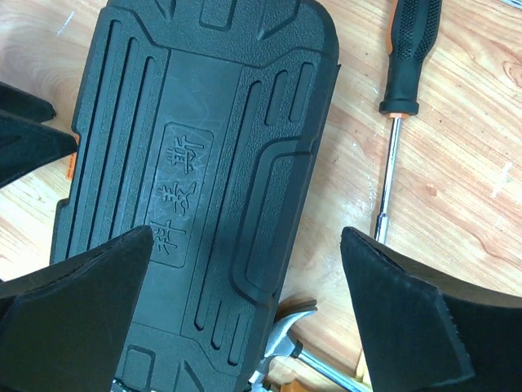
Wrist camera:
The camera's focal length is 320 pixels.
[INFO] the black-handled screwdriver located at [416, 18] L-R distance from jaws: 10.3 centimetres right
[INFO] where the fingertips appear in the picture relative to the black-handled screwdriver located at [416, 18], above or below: below
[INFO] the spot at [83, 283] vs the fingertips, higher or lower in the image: lower
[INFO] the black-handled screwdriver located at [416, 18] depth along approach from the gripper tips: 12.5 centimetres
